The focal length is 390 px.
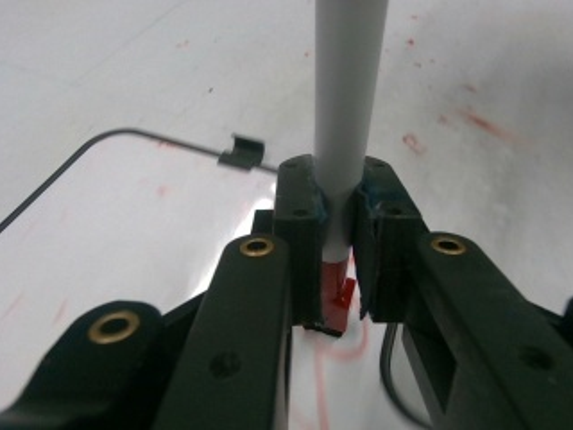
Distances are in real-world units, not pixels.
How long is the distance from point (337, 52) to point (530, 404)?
62mm

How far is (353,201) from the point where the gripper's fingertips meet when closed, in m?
0.013

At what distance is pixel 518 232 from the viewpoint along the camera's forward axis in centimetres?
16.3

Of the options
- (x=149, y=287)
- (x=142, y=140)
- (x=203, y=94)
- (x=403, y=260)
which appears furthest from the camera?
(x=203, y=94)

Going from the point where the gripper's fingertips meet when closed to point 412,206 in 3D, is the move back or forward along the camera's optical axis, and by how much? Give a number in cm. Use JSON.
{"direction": "back", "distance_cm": 2.4}

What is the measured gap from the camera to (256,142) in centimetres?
18.9

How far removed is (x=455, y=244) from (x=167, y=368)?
0.180 ft

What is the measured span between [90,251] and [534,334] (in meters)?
0.154

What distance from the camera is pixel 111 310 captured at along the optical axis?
0.063 meters

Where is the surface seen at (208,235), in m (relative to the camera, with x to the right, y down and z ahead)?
(-0.031, 0.008, 0.161)

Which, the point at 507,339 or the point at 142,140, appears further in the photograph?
the point at 142,140

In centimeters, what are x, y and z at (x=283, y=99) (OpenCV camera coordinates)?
(-0.1, -6.6, 22.2)

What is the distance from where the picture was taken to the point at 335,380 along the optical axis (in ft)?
0.409

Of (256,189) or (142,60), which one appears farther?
(142,60)

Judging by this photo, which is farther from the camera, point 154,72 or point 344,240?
point 154,72

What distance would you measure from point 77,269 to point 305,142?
4.57 inches

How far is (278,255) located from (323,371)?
0.236 feet

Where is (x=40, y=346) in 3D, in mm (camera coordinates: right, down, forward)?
(-82, 44, 135)

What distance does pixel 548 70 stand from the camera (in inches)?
9.46

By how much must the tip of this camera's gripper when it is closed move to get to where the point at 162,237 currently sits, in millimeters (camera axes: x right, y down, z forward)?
(-62, 14, 54)

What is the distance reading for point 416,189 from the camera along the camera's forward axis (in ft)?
0.586

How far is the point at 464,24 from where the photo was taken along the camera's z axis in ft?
0.909

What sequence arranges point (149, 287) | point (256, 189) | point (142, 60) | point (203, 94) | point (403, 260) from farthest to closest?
point (142, 60) > point (203, 94) > point (256, 189) > point (149, 287) > point (403, 260)

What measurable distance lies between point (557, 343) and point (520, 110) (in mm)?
208

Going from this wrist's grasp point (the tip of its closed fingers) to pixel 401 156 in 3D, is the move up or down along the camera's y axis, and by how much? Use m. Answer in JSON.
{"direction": "up", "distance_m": 0.025}

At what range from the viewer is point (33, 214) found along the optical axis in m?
0.170

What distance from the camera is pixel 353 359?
0.129 m
